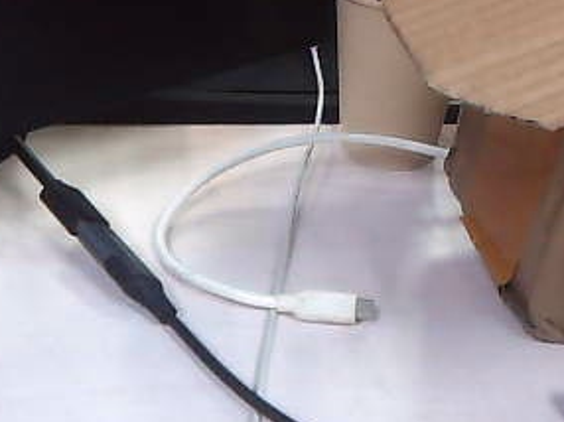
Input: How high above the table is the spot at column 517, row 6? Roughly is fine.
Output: 138 millimetres.
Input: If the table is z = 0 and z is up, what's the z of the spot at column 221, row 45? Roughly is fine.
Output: 71 millimetres.
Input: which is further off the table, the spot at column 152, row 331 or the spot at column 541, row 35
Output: The spot at column 541, row 35.
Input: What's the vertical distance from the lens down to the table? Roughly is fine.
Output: 230 millimetres.
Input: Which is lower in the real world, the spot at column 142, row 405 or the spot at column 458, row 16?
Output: The spot at column 142, row 405.
